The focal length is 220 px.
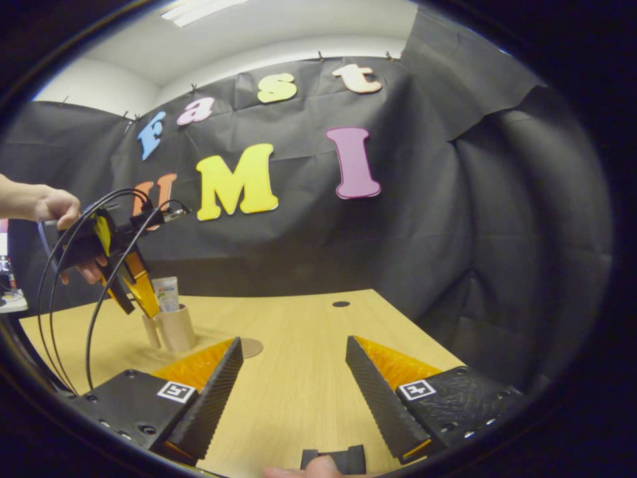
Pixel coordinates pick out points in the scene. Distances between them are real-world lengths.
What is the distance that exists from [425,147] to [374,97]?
335 mm

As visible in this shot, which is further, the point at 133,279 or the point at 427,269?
the point at 427,269

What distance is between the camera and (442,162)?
2.178 feet

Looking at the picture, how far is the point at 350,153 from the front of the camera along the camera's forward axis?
27.83 inches

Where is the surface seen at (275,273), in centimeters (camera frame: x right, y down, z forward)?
(-15.8, 14.3, 76.6)

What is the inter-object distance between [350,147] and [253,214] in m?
0.461

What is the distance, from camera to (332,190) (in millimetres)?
723

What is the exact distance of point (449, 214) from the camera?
2.152 feet

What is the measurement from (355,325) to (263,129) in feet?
2.964

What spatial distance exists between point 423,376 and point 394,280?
67.7 cm

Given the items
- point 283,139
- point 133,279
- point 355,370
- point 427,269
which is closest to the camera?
point 355,370

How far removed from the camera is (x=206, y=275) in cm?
76.5

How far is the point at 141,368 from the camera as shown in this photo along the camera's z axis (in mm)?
201

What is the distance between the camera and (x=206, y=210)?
792 millimetres

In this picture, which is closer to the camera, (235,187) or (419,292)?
(419,292)

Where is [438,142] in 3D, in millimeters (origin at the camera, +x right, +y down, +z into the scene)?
(487, -432, 666)

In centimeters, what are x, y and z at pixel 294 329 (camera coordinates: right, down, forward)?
(-5.1, 23.7, 45.2)

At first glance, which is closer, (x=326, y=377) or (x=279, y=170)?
(x=326, y=377)

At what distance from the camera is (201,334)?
0.403 metres

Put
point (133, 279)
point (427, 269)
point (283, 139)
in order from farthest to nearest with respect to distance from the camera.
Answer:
point (283, 139), point (427, 269), point (133, 279)

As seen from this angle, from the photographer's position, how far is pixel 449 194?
25.81 inches

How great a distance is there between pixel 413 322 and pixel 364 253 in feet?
1.167

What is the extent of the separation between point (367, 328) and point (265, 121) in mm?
965
